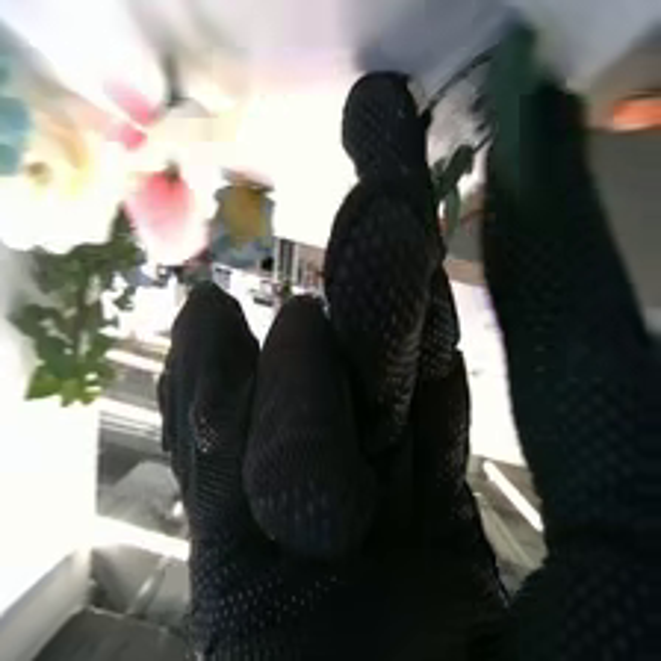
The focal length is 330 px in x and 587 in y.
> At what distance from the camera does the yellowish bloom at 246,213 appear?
About 21.3 centimetres
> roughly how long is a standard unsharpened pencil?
A standard new pencil is about 19 cm long.
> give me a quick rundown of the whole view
A black, fabric-covered robot hand fills the middle and right of the view. Colorful flowers and green leaves are on the left, blurry and partly washed out by bright light. The background is a bright indoor space with some grey and white surfaces.
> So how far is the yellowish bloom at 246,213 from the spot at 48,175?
About 9.8 centimetres
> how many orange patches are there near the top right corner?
just one
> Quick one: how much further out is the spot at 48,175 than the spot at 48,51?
About 2.5 centimetres
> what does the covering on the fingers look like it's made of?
black mesh-like fabric
